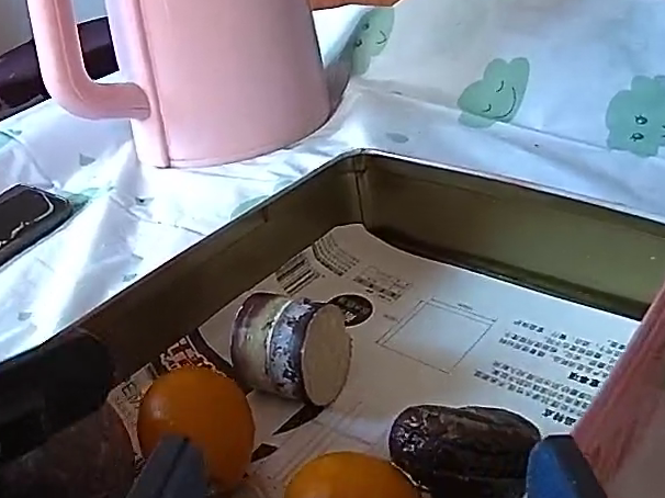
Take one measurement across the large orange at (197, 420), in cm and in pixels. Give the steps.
Actual size ≈ 3.5 cm
Opposite edges: (144, 395), (254, 448)
Size in pixels = √((254 - 144)² + (448 - 395)²) = 122 px
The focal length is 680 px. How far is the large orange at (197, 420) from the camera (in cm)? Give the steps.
Distance from the camera = focal length · actual size / size in pixels = 680 · 3.5 / 122 = 19.5 cm
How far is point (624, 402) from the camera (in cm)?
16.0
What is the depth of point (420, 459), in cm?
16.1
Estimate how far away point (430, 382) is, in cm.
22.5
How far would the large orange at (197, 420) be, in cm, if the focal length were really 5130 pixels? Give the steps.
Distance from the camera = focal length · actual size / size in pixels = 5130 · 3.5 / 122 = 147.2 cm
